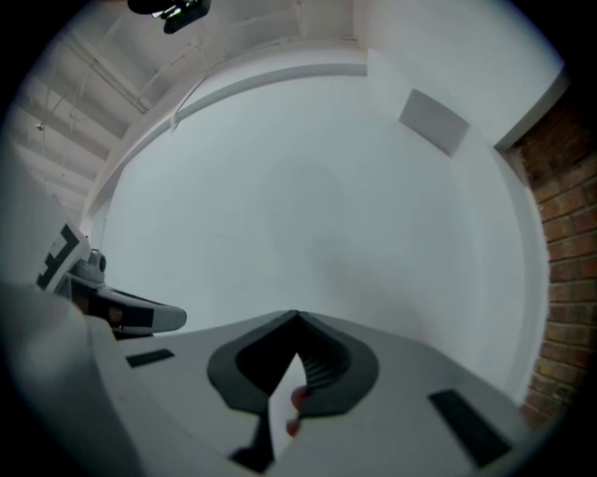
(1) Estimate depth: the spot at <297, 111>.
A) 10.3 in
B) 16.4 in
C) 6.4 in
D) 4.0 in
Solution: B)
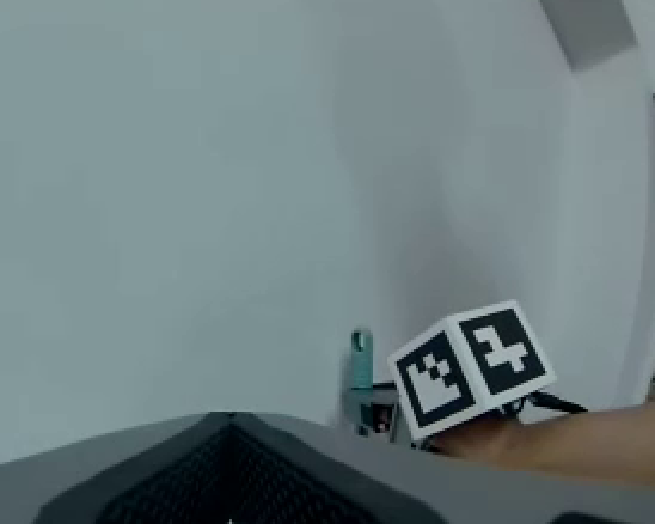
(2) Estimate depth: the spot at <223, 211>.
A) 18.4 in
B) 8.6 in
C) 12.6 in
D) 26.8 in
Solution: C)
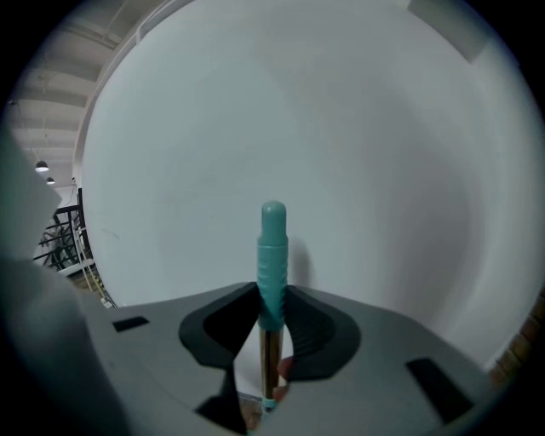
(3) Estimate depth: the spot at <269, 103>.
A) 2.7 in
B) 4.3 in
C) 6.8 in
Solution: B)
